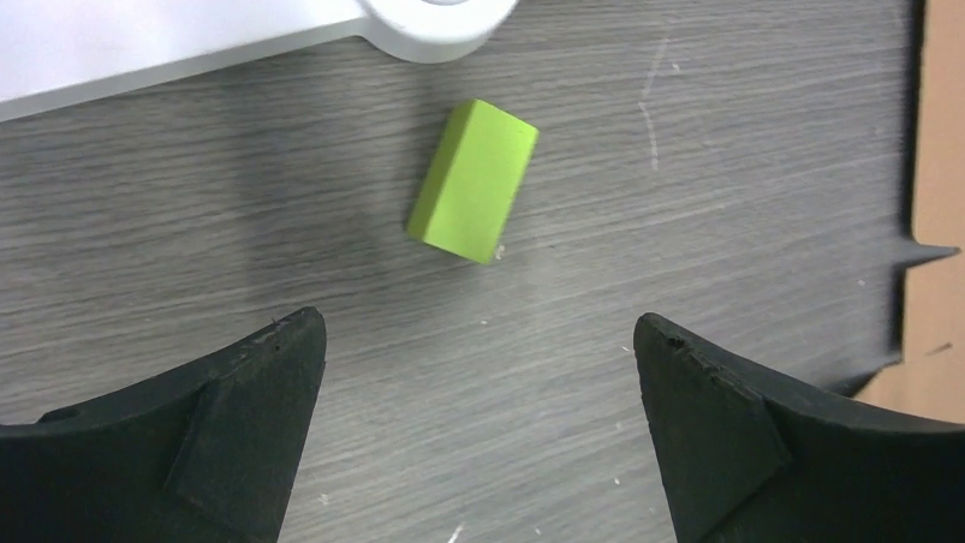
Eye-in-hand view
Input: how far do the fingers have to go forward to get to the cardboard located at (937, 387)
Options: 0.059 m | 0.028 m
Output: 0.059 m
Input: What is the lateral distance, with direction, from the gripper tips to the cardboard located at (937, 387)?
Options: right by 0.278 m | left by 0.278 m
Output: right by 0.278 m
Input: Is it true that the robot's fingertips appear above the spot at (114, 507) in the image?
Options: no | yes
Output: yes
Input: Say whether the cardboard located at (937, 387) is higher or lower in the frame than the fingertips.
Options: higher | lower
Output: lower
